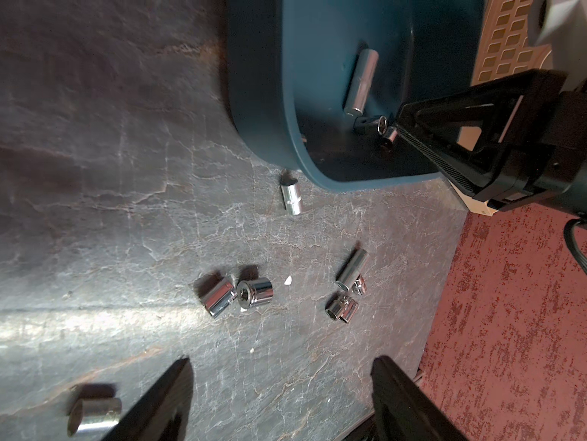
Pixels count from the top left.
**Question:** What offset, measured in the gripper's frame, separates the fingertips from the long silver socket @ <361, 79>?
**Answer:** Right by 6.7 cm / up by 9.4 cm / forward by 17.9 cm.

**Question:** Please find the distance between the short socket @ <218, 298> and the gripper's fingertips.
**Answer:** 8.3 cm.

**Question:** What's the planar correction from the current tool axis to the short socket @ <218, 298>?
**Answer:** Left by 4.2 cm / down by 2.7 cm.

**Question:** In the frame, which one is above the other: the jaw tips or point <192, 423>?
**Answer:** The jaw tips.

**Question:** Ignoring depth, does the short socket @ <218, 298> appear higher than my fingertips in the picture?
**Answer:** Yes.

